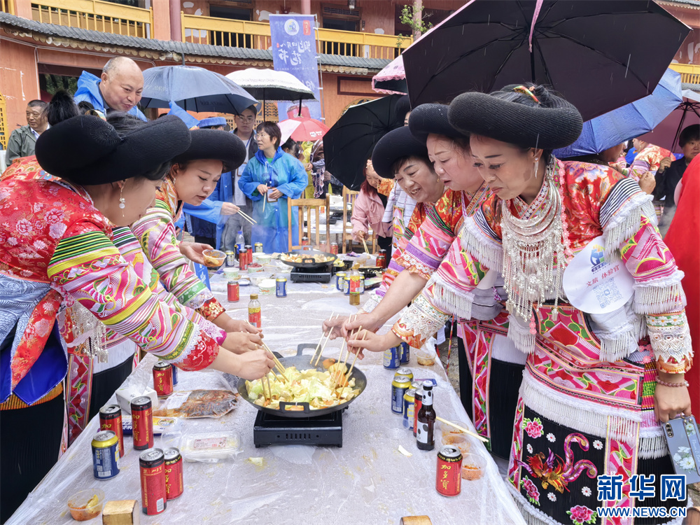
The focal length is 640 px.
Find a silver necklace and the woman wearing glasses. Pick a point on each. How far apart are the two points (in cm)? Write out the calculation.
Silver necklace: pixel (533, 250), depth ≈ 170.5 cm
Woman wearing glasses: pixel (273, 189), depth ≈ 481.5 cm
Difference across the image ≈ 119.2 cm
Depth difference = 481.5 − 170.5 = 311.0 cm
Distance = √(difference across the image² + depth difference²) = √(119.2² + 311.0²) = 333.1 cm
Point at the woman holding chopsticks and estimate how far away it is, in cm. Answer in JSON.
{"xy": [169, 209], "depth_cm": 221.0}
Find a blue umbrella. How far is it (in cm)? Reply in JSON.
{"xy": [627, 120], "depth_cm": 289.7}
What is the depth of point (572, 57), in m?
2.191
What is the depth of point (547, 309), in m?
1.720
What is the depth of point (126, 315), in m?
1.519
